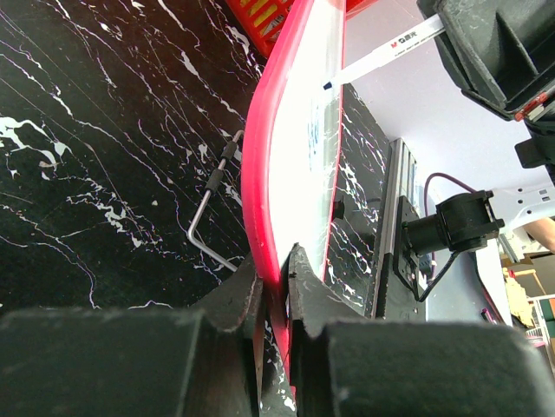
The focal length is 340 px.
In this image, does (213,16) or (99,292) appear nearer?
(99,292)

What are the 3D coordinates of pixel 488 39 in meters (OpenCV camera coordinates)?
(0.118, -0.097, 0.188)

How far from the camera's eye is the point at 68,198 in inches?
8.69

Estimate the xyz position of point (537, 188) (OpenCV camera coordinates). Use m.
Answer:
(0.390, -0.036, 0.505)

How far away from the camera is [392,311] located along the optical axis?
0.483 m

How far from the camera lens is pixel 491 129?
2.468 ft

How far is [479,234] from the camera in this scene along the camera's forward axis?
50.8cm

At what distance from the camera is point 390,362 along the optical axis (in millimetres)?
32

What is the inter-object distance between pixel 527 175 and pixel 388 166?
0.389 meters

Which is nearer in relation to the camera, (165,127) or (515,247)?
(165,127)

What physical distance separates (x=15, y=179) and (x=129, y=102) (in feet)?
0.369

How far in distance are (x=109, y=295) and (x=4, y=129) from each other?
0.401 ft

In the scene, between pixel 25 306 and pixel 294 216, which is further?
pixel 25 306

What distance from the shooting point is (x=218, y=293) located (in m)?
0.096

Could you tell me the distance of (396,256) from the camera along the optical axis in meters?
0.547

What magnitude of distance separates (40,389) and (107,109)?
27.9 centimetres

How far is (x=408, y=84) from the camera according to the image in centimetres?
72.9

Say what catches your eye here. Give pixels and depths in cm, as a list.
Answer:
- bent metal rod (214, 180): 32.2 cm
- white marker (391, 48): 18.5 cm
- whiteboard (299, 174): 14.4 cm
